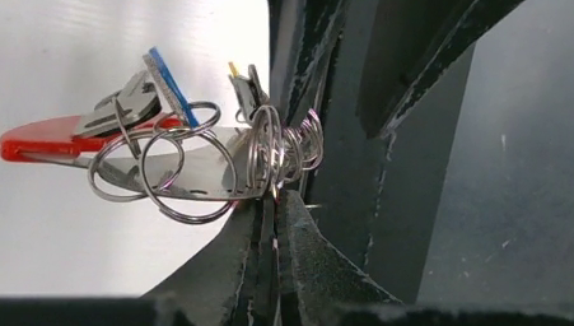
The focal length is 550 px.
Give me the depth of the surface at (377, 99). Answer in millimetres.
130 mm
Give me the depth of the surface at (115, 85). Answer in millimetres.
352 mm
Give me the depth of the surface at (332, 131). Answer in millimetres.
429 mm
Give me the depth of the surface at (353, 172). Answer in millimetres.
446 mm
Give me the depth of the surface at (418, 195). Answer in millimetres.
478 mm
Give me the depth of the surface at (504, 37). Answer in millimetres.
480 mm
